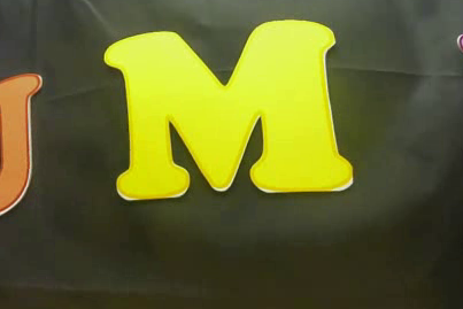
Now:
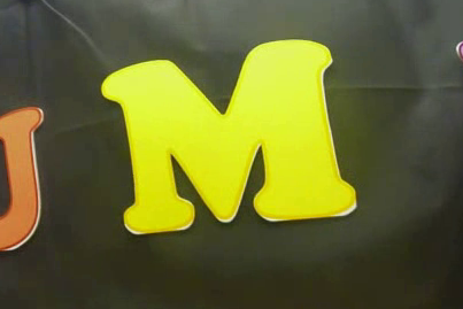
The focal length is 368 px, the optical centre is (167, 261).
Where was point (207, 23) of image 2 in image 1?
[214, 1]
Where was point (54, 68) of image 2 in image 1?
[57, 38]
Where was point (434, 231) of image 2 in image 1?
[429, 213]
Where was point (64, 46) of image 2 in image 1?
[70, 17]
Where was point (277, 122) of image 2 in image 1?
[278, 95]
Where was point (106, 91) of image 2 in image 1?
[108, 58]
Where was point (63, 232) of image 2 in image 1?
[53, 199]
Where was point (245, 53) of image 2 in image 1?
[250, 29]
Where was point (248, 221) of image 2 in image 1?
[243, 191]
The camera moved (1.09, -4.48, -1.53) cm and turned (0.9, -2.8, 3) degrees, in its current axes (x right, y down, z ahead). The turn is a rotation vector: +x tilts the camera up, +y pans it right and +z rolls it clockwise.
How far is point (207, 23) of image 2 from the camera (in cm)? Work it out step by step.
Match in image 1: (214, 1)
Lens distortion: too large to triangulate
Depth ≈ 46.4 cm
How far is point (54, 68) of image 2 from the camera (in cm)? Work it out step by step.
Match in image 1: (57, 38)
Lens distortion: too large to triangulate
Depth ≈ 55.1 cm
